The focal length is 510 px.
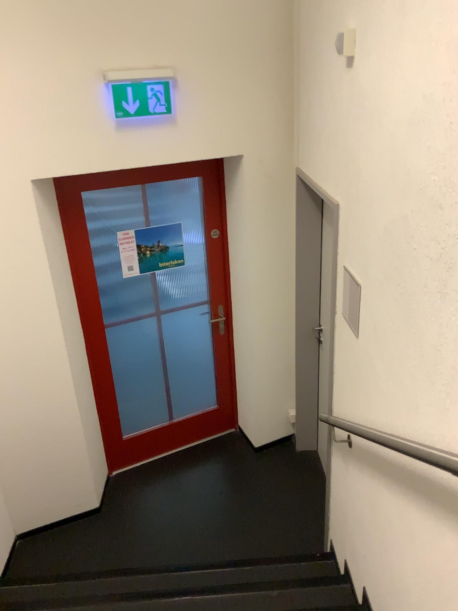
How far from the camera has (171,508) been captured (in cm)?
324

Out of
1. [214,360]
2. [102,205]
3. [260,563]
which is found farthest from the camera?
[214,360]

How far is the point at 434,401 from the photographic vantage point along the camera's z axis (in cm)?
128

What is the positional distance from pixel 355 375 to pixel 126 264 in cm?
168

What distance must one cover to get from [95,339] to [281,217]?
1.38m

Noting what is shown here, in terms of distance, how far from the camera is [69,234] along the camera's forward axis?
2.84 metres

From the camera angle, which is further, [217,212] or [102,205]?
[217,212]

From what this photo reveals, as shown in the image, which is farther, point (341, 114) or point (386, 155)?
point (341, 114)

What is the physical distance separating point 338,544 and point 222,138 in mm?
2183

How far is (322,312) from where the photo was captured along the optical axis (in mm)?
3137

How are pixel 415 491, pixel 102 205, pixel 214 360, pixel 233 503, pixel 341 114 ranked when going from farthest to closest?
pixel 214 360 > pixel 233 503 > pixel 102 205 > pixel 341 114 > pixel 415 491

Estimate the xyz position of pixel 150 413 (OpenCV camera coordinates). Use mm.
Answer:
(-555, 815, 3615)

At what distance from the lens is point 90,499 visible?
321cm

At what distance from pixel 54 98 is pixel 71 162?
30cm

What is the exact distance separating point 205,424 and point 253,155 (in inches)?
80.8

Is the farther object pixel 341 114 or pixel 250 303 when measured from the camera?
pixel 250 303

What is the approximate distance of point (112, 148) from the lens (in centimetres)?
254

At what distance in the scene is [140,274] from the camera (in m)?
3.22

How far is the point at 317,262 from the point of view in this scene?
10.0 ft

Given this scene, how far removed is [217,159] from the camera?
3.07 m

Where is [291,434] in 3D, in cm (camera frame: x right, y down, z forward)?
(46, 100, 373)

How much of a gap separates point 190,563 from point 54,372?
1290 millimetres

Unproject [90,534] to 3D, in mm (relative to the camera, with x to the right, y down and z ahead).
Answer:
(-834, 1431, 3070)
